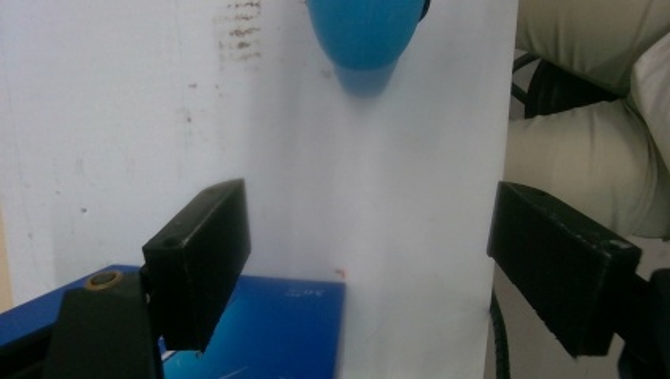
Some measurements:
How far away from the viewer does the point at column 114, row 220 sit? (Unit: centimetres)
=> ~34.7 centimetres.
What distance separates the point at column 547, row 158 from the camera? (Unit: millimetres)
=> ~419 millimetres.
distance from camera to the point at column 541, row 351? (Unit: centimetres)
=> ~97.2 centimetres.
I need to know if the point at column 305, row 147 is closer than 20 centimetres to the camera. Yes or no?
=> No.
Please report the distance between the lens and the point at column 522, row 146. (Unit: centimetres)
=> ~42.9 centimetres.
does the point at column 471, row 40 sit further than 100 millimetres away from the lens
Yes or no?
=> Yes.
